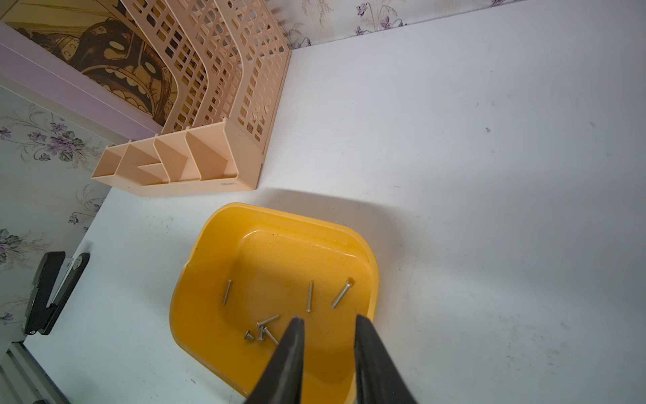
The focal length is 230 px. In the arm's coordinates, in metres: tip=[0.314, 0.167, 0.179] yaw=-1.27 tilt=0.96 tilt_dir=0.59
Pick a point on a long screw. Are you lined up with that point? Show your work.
Long screw: pixel (348, 283)
Where the gripper would land if lowered vertically: (385, 321)
Gap right in the picture ≈ -0.038 m
Gap up in the picture ≈ 0.037 m
Picture right, in the arm's axes = (cos(yaw), sin(yaw)) = (cos(-1.27), sin(-1.27)) = (0.296, -0.955)
Picture up, in the arm's axes = (-sin(yaw), cos(yaw)) = (0.955, 0.296)
Move = gap right · picture right + gap up · picture up = -0.038 · (0.296, -0.955) + 0.037 · (0.955, 0.296) = (0.024, 0.047) m
Goal = tip + move = (0.314, 0.167) + (0.024, 0.047) = (0.338, 0.214) m
Length of the move = √(0.024² + 0.047²) = 0.053 m
Lined up (within 0.02 m)? 0.053 ≥ 0.02, so no
